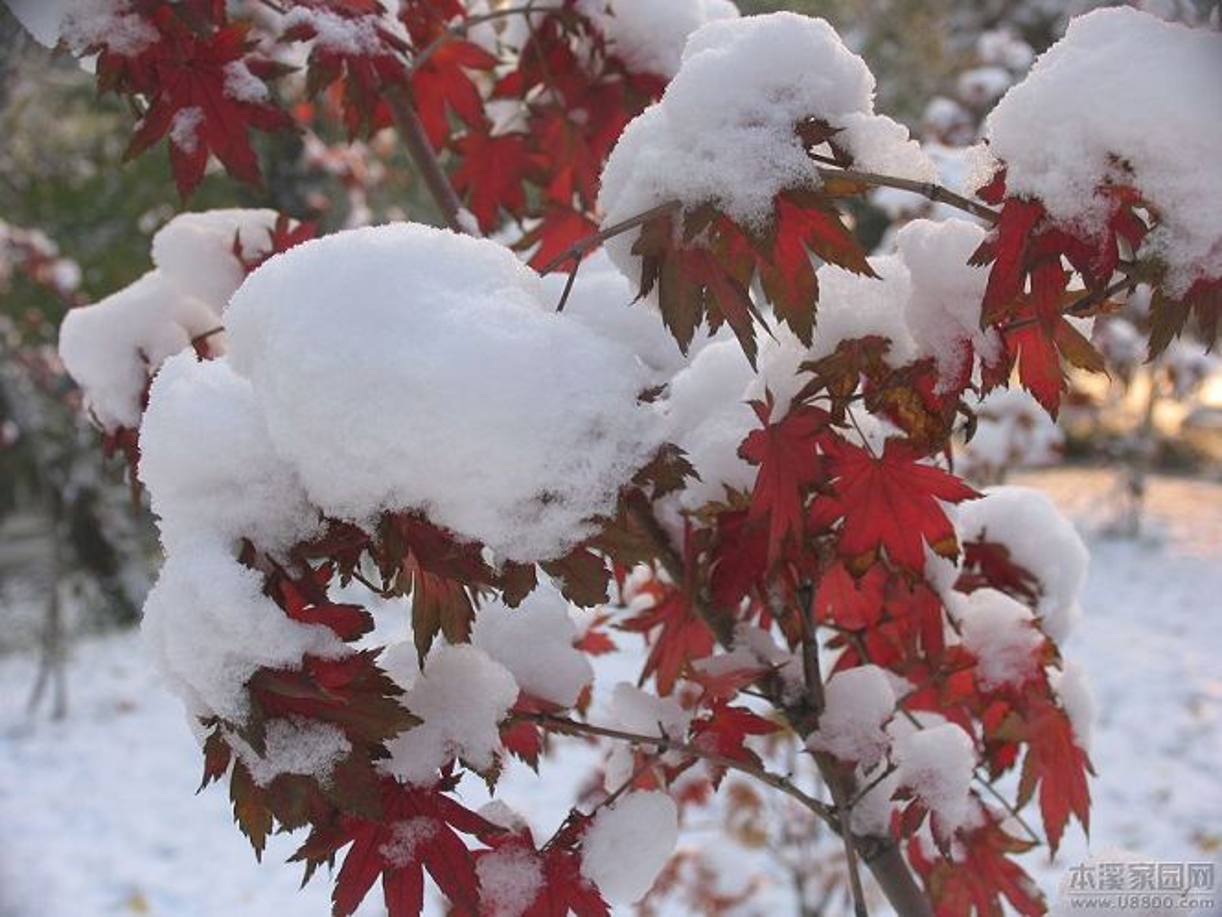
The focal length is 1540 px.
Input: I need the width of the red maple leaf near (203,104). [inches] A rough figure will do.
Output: roughly 3 in
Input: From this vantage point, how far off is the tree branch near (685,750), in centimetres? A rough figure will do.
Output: Depth: 76 cm.
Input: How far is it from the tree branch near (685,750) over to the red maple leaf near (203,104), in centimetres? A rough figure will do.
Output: Roughly 44 cm in a straight line.
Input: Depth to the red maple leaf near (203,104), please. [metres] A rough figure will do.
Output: Roughly 0.86 m.
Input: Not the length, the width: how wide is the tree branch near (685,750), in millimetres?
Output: That'd be about 5 mm.
